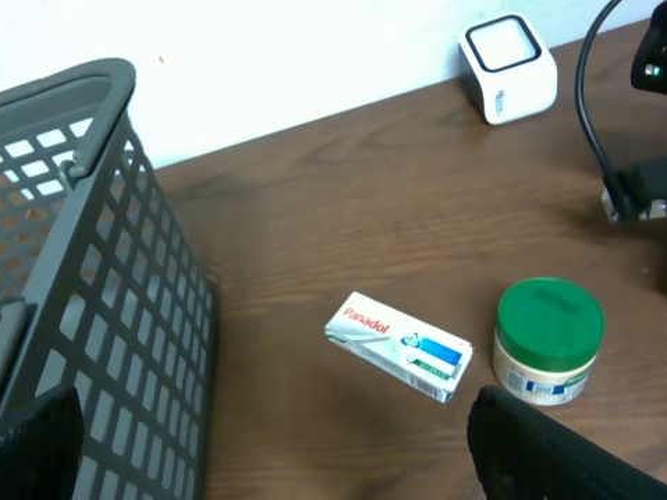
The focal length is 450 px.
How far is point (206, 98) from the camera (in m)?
0.68
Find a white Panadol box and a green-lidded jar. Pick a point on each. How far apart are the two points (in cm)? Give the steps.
White Panadol box: pixel (398, 341), depth: about 39.2 cm
Green-lidded jar: pixel (549, 323), depth: about 30.8 cm
Gap across the image: about 8.6 cm
Depth gap = 39.2 - 30.8 = 8.4 cm
Distance = sqrt(gap across the image^2 + depth gap^2) = sqrt(8.6^2 + 8.4^2) = 12.0 cm
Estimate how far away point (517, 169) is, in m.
0.52
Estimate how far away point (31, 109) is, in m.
0.37
